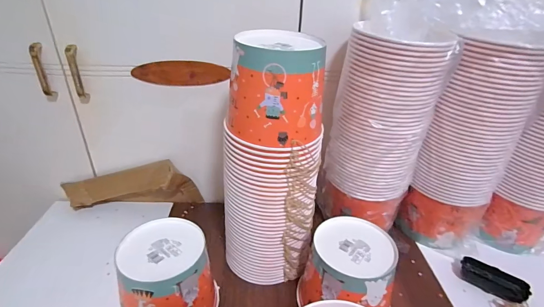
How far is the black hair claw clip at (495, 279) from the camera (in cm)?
60.0
